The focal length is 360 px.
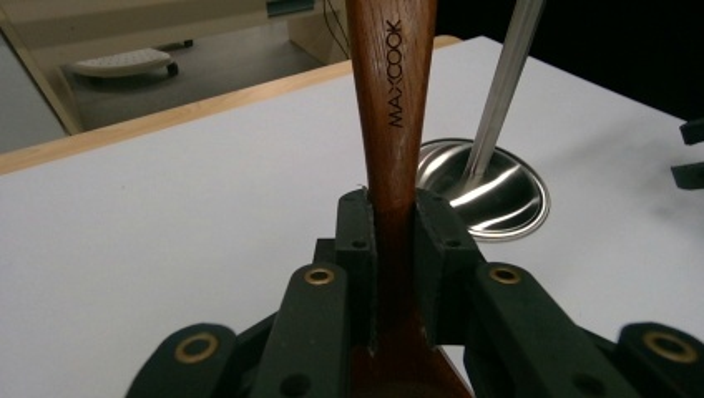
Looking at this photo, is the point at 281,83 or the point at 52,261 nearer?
the point at 52,261

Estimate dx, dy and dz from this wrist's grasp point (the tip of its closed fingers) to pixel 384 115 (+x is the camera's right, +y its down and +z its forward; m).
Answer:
(-0.002, -0.027, -0.028)

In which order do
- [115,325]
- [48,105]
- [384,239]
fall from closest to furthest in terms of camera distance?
[384,239] < [115,325] < [48,105]

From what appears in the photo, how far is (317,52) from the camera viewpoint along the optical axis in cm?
186.0

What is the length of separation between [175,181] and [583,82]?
0.551m

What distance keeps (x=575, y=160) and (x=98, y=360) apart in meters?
0.456

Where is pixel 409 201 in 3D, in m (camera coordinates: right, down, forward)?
(0.015, 0.001, 0.094)

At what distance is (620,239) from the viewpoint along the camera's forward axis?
12.16 inches

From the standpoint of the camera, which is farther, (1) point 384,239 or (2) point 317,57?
(2) point 317,57

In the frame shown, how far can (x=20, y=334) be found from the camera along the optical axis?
23.9cm

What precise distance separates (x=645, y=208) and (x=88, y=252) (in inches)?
19.30

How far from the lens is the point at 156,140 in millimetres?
393

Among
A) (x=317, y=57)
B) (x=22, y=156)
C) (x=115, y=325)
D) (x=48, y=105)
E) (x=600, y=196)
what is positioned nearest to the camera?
(x=115, y=325)

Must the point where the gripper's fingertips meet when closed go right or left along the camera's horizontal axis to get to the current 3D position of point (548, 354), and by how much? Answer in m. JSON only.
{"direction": "right", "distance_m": 0.018}

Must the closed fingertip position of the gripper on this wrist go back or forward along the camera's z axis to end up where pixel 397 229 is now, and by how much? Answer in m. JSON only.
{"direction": "back", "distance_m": 0.019}

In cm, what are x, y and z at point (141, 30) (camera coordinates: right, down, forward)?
(-70.3, -56.5, 119.6)

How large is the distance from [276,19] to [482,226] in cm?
140.3

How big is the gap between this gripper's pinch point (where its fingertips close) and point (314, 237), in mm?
194

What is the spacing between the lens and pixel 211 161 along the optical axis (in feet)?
1.209

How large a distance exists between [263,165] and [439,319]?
316mm

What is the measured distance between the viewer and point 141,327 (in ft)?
0.799

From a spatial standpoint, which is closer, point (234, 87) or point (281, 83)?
point (281, 83)

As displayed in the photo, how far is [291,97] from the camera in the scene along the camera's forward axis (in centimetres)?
46.6

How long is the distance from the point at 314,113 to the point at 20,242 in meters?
0.302

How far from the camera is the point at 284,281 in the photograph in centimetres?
27.2

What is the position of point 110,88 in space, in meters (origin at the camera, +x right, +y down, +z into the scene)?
(-1.098, -0.503, 1.623)

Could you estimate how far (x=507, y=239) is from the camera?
0.306 metres
